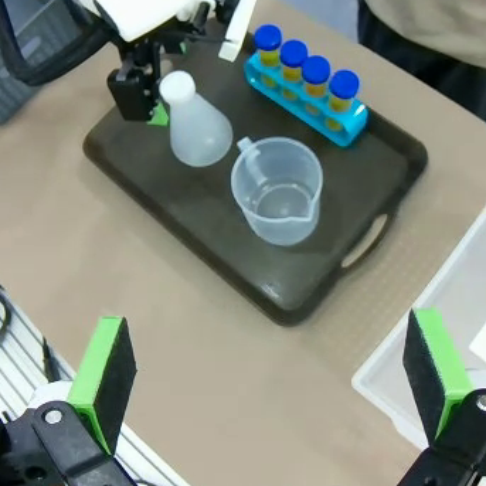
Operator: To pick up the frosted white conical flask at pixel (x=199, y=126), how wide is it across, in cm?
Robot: approx. 6.4 centimeters
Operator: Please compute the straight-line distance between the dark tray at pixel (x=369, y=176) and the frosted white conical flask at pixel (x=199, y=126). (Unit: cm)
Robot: approx. 22.3 centimeters
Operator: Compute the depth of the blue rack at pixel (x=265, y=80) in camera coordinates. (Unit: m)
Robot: approx. 0.673 meters
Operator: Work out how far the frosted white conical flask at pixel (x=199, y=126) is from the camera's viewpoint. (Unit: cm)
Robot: approx. 61.3 centimeters
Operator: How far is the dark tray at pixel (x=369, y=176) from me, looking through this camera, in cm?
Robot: approx. 64.6 centimeters
